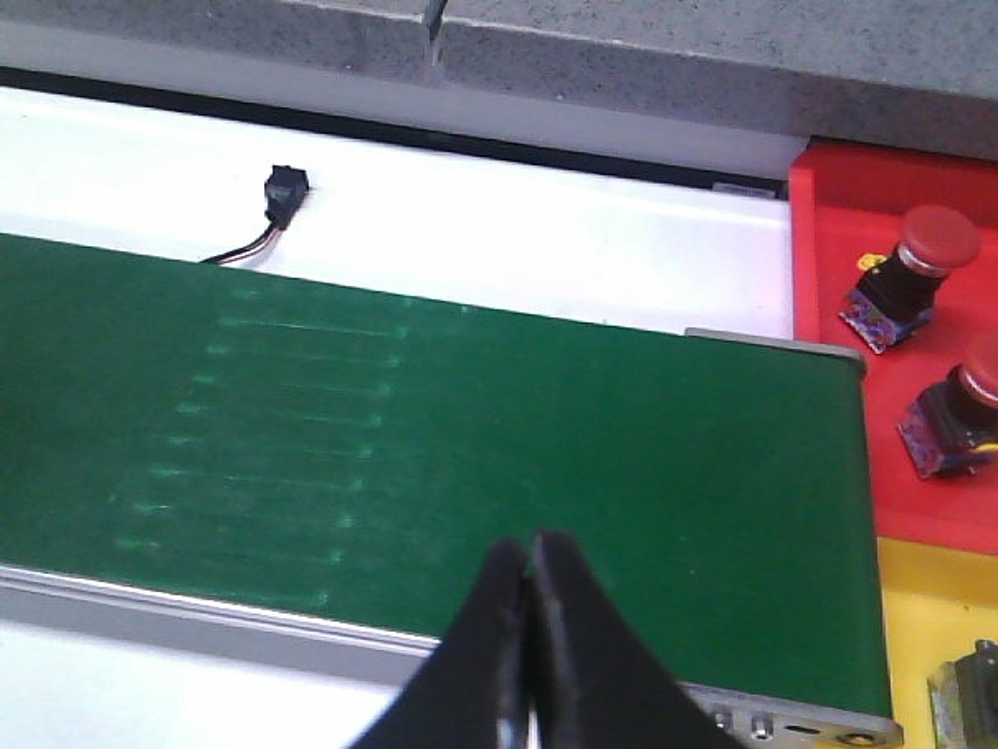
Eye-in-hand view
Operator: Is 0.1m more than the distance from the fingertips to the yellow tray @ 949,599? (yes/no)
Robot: No
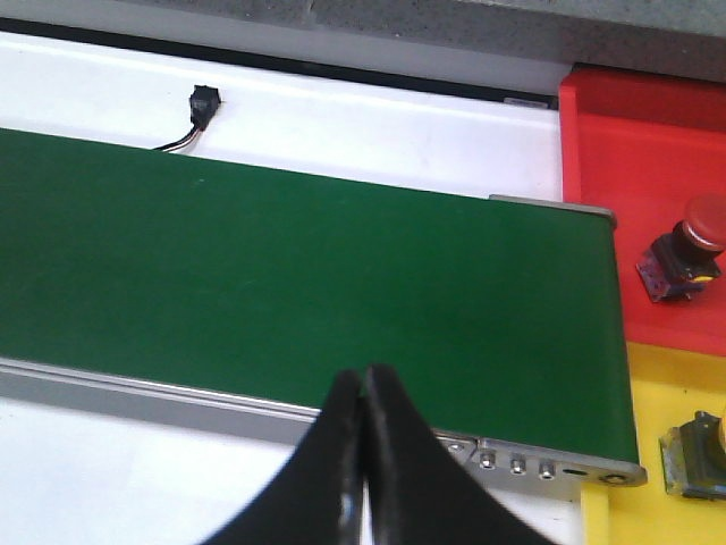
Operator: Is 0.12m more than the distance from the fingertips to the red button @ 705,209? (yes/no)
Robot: No
